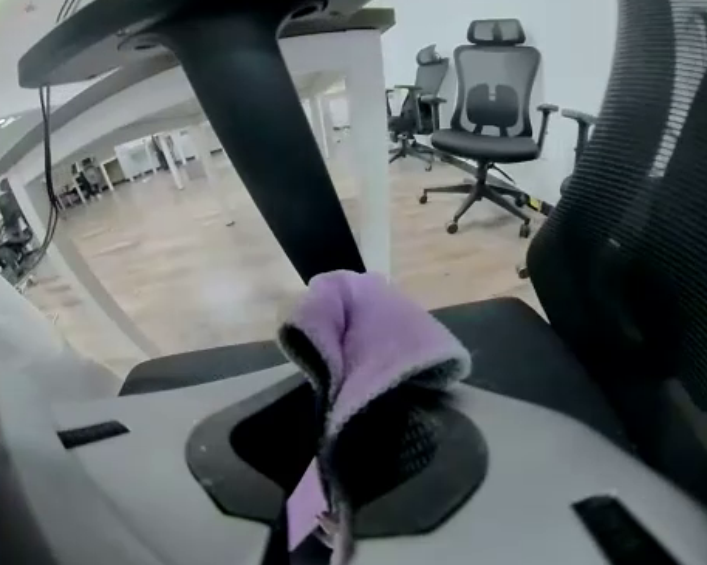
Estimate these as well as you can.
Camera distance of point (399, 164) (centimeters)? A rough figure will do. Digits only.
200
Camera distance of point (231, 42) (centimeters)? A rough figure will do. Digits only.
7
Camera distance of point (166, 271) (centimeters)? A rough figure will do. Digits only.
112
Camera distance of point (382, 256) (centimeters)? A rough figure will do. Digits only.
49
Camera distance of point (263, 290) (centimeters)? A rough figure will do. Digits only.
97
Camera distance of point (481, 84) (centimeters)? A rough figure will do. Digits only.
99
